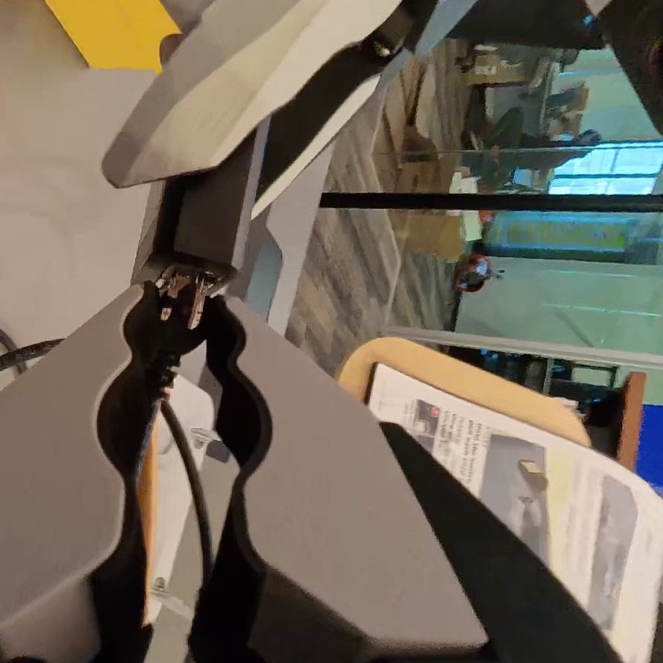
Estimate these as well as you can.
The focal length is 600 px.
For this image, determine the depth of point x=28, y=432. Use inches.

Approximately 3.2 inches.

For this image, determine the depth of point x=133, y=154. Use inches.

Approximately 4.5 inches.

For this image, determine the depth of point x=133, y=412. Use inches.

Approximately 4.0 inches.

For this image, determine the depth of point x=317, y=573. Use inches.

Approximately 2.8 inches.

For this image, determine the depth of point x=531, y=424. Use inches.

Approximately 20.4 inches.

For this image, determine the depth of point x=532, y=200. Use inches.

Approximately 75.9 inches.

